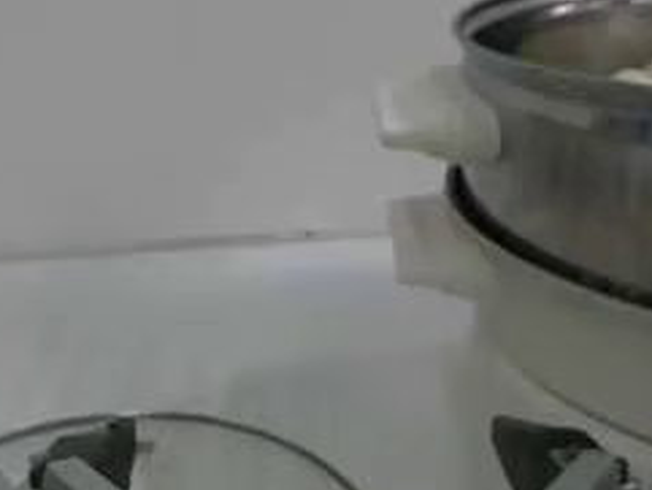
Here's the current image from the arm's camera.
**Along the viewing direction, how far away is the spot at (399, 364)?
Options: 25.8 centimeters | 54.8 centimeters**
54.8 centimeters

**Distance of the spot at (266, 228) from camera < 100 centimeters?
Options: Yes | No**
Yes

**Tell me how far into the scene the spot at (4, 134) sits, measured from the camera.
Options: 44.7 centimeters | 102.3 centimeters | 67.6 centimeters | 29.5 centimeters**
67.6 centimeters

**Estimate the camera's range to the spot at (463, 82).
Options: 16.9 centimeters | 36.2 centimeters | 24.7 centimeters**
36.2 centimeters

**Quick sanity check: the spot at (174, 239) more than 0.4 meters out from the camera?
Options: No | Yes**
Yes

